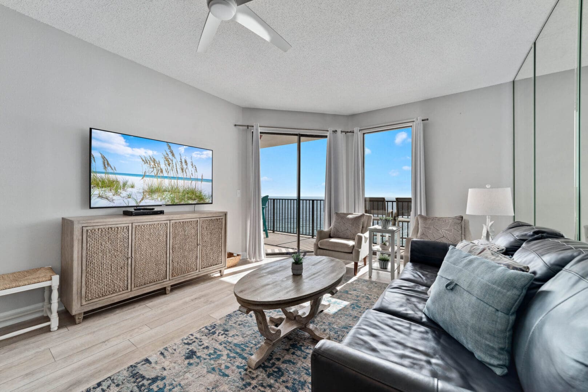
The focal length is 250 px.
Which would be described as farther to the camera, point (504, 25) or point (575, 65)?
point (504, 25)

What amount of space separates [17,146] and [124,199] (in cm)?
94

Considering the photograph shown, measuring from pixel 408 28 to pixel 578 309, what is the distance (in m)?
2.49

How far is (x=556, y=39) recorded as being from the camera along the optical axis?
205 centimetres

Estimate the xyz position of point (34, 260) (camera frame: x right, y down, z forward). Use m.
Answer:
(-2.39, 0.60, 2.27)

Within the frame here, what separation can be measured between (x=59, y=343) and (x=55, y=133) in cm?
187

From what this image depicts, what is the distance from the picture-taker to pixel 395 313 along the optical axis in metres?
1.45

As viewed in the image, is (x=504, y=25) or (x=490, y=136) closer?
(x=504, y=25)

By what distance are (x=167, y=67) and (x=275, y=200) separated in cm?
379

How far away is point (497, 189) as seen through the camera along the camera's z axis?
262 cm

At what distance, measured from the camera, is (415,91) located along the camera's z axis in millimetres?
3713

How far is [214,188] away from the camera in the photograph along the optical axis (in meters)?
3.95

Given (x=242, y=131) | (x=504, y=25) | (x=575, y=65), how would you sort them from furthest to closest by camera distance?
(x=242, y=131) → (x=504, y=25) → (x=575, y=65)

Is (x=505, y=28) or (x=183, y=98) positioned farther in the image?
(x=183, y=98)

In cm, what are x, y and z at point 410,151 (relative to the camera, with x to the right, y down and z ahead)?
(206, -78, 433)

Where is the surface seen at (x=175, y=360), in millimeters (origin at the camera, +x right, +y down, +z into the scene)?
(-816, 1130, 1688)

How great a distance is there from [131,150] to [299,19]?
2264 millimetres

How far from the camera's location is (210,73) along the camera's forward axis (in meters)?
3.19

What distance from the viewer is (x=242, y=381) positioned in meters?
1.49

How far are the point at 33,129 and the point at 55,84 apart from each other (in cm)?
49

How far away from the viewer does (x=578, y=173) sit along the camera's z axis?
175 centimetres

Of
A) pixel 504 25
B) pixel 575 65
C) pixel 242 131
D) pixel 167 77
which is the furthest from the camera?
pixel 242 131

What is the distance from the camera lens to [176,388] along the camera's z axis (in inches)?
56.8
